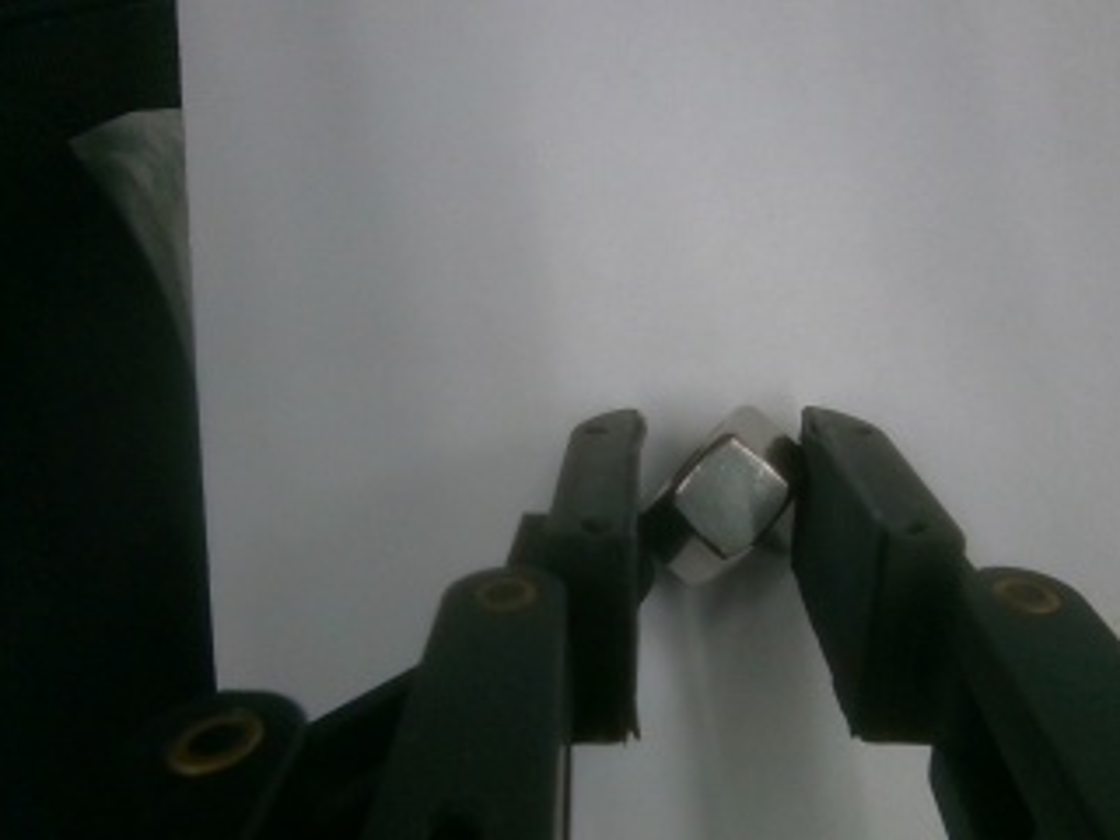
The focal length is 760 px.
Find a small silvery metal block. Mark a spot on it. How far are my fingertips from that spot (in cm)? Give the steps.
Where the fingertips would meet: at (709, 478), depth ≈ 11.2 cm
Small silvery metal block: at (719, 502), depth ≈ 7.9 cm
Forward = object depth − fingertip depth = 7.9 − 11.2 = -3.3 cm
Right of the fingertips ≈ -0.2 cm
Down from the fingertips ≈ 0.0 cm
Total distance = √(forward² + right² + down²) = √((-3.3)² + (-0.2)² + 0.0²) = 3.3 cm
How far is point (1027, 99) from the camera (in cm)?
11.6
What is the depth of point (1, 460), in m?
0.14
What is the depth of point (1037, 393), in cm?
11.2
